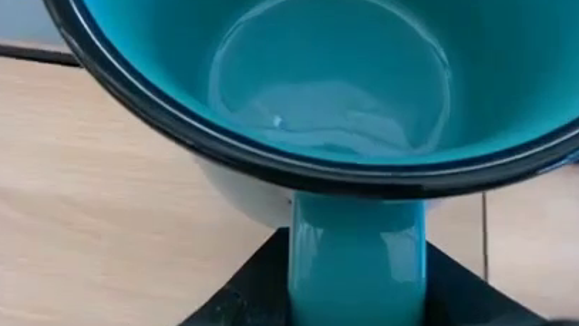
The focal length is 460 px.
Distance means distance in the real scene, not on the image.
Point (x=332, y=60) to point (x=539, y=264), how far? around 20.4 cm
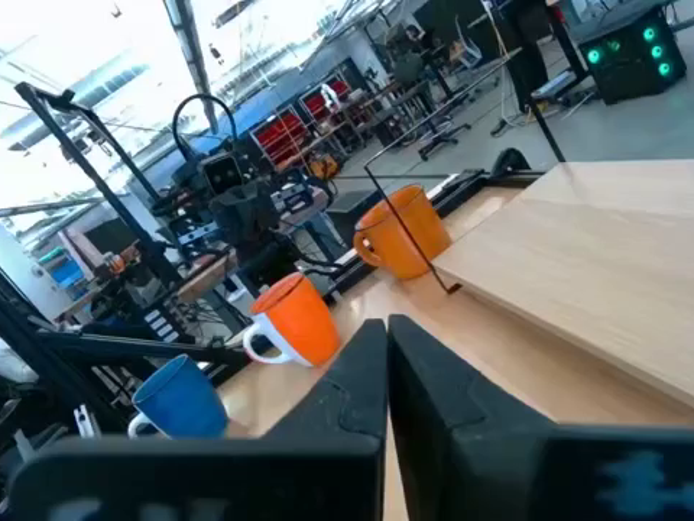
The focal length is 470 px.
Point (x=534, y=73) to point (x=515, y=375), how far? around 397.6 cm
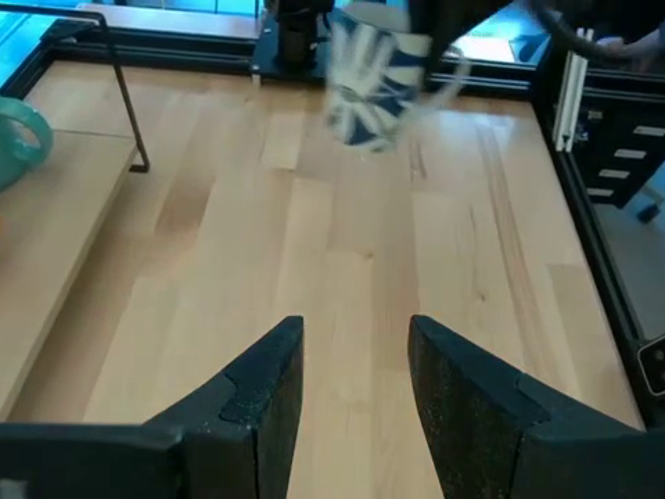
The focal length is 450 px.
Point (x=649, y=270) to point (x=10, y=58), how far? around 186.7 cm
